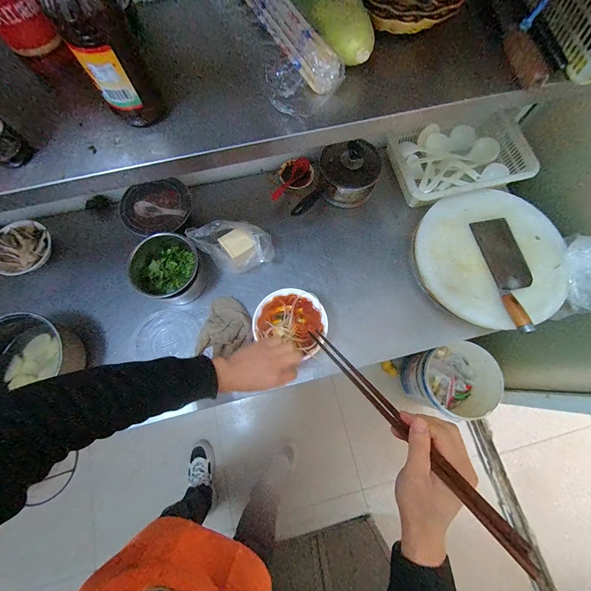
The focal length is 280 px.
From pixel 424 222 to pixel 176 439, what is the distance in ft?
4.761

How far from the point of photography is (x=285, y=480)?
4.006 feet

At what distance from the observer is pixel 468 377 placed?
4.109ft

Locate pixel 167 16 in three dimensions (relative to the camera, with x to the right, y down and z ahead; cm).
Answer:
(-19.1, -41.6, 42.3)

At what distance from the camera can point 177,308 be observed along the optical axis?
0.712 meters

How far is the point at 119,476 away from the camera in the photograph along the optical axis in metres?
1.298

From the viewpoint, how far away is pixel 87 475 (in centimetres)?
125.1

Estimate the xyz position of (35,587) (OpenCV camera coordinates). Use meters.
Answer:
(-1.003, 1.126, 1.099)

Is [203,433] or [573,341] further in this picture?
[203,433]

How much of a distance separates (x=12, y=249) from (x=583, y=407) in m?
1.644

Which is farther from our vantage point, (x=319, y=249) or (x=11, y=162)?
(x=319, y=249)

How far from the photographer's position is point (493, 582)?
1258mm

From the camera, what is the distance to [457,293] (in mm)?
687

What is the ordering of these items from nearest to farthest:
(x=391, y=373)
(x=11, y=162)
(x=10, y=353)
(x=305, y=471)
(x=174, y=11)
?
(x=11, y=162) < (x=174, y=11) < (x=10, y=353) < (x=305, y=471) < (x=391, y=373)

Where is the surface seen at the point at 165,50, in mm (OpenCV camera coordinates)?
(-206, -389, 450)

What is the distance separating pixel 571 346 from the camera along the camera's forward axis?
33.08 inches

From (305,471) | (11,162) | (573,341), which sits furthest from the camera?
(305,471)

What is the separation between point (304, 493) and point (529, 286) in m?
1.205

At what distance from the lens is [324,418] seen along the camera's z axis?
137.1cm

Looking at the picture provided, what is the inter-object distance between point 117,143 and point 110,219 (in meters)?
0.440

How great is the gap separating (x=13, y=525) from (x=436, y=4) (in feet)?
6.468

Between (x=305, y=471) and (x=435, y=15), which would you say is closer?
(x=435, y=15)

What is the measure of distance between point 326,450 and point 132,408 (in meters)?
1.183
